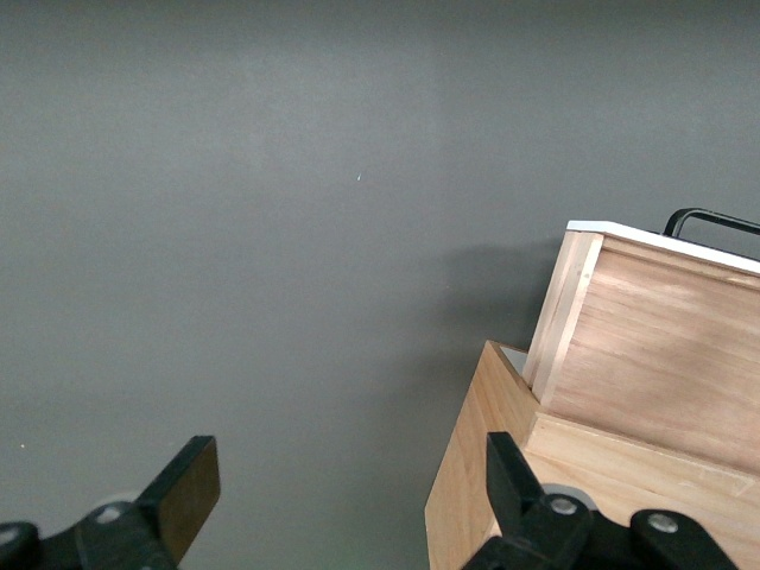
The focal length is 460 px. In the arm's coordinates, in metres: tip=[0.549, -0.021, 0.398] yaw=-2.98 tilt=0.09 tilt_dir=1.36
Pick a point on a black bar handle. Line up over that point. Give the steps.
Black bar handle: at (679, 216)
Going straight down, the gripper lands at: (386, 283)
Offset right in the picture ≈ 0.264 m
Offset up in the picture ≈ 0.079 m
Picture right, in the arm's axes = (cos(yaw), sin(yaw)) = (cos(-2.98), sin(-2.98)) = (-0.987, -0.161)
Picture up, in the arm's axes = (-sin(yaw), cos(yaw)) = (0.161, -0.987)
Move = offset right × picture right + offset up × picture up = 0.264 × (-0.987, -0.161) + 0.079 × (0.161, -0.987) = (-0.248, -0.120) m
Goal = tip + move = (0.549, -0.021) + (-0.248, -0.120) = (0.301, -0.141) m
Length of the move = √((-0.248)² + (-0.120)²) = 0.276 m
Lined up before moving (within 0.02 m)? 0.276 ≥ 0.02, so no
